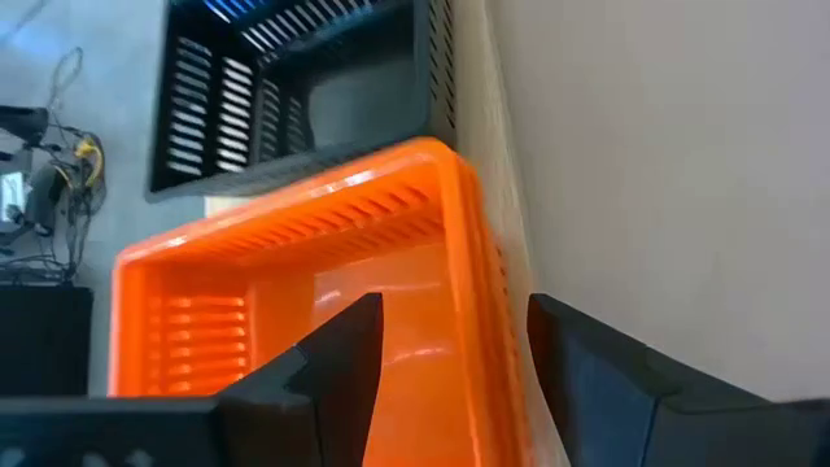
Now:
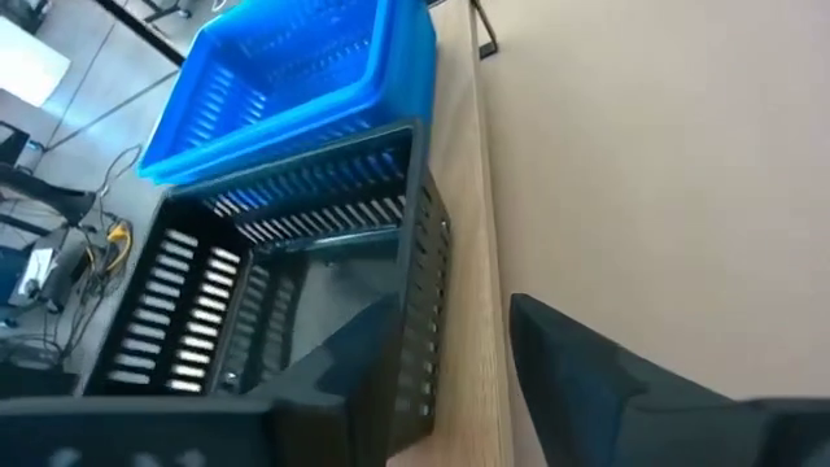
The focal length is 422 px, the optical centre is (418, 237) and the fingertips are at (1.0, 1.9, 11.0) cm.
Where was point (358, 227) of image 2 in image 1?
[362, 9]
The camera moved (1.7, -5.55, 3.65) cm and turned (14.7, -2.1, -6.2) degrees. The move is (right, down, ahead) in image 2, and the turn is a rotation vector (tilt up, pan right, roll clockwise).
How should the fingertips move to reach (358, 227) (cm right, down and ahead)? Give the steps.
Same point in image 1: (362, 9)
Lens distortion: small
With the camera's turn undone = (362, 9) rotated by (-14.7, 2.1, 6.2) degrees = (399, 131)
Parallax in y = 131 − 227 = -96 px
Pixels from centre = 131 − 237 = -106 px
Depth = (focal length × move down − pixels from centre × move ahead) / parallax = (422 × (-5.55) − (-106) × 3.65) / (-96) = (-2342.1 − (-386.9)) / (-96) = -1955.2 / (-96) = 20.4 cm
Right of the camera = (x − centre x) × depth / focal length = (358 − 418) × 20.4 / 422 = -2.9 cm
Down from the camera = (y − centre y) × depth / focal length = (227 − 237) × 20.4 / 422 = -0.5 cm
Offset = (right, down, depth) − fingertips = (-2.9, -0.5, 20.4) − (1.0, 1.9, 11.0) = (-3.9, -2.4, 9.4) cm
Between the fingers? no
